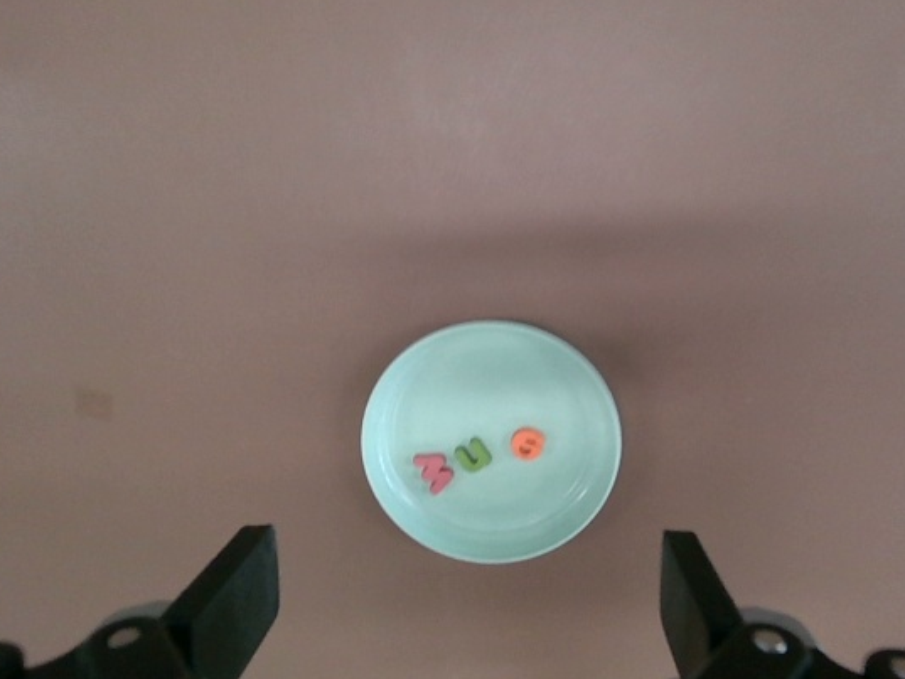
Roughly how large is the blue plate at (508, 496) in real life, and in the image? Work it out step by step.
Actual size: about 19.9 cm
Edge pixels: (363, 442), (621, 442)
Apparent size = 621 - 363 = 258 px
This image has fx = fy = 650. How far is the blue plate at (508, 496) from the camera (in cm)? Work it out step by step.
Depth = focal length * actual size / apparent size = 650 * 19.9 / 258 = 50.1 cm
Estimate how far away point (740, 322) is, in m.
0.500
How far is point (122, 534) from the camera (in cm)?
55.3
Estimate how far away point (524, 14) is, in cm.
45.8
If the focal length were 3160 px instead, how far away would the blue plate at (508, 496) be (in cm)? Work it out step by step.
Depth = focal length * actual size / apparent size = 3160 * 19.9 / 258 = 243.7 cm
